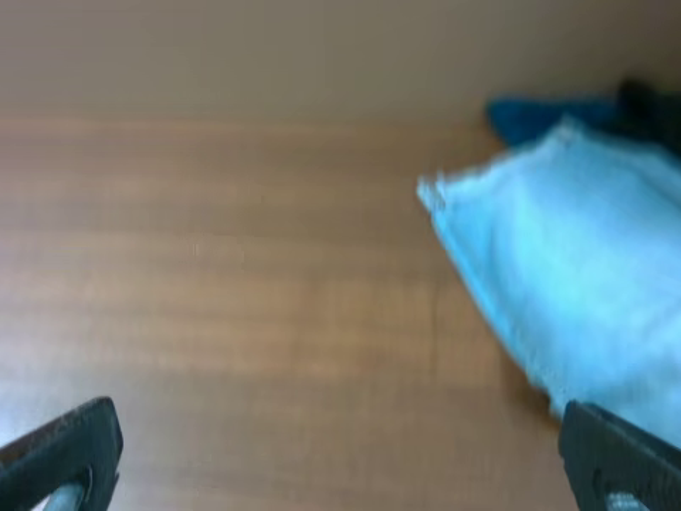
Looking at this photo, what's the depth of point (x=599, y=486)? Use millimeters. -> Around 82 mm.
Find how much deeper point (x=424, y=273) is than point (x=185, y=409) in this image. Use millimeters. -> Around 92 mm.
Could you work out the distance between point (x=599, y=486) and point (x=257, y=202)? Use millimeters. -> Around 441 mm.
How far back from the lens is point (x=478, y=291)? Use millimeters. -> Around 399 mm.
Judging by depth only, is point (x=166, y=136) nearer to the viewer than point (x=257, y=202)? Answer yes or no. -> No.
